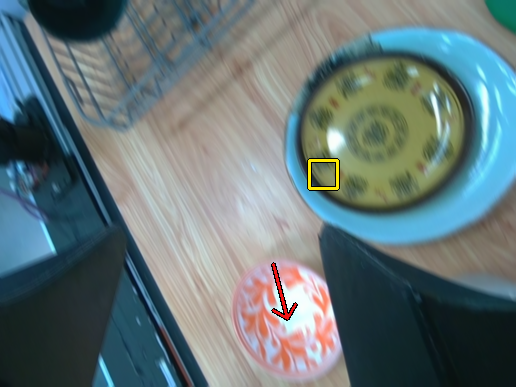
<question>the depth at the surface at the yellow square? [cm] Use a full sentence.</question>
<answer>The surface at the yellow square sits 35.6 centimetres from the camera.</answer>
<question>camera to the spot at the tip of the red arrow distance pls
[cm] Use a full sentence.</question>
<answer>The range from the camera to the spot at the tip of the red arrow is 38.5 centimetres.</answer>
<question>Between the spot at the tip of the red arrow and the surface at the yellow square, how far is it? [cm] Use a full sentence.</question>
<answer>The 3D distance between the surface at the yellow square and the spot at the tip of the red arrow comes to 16.3 centimetres.</answer>
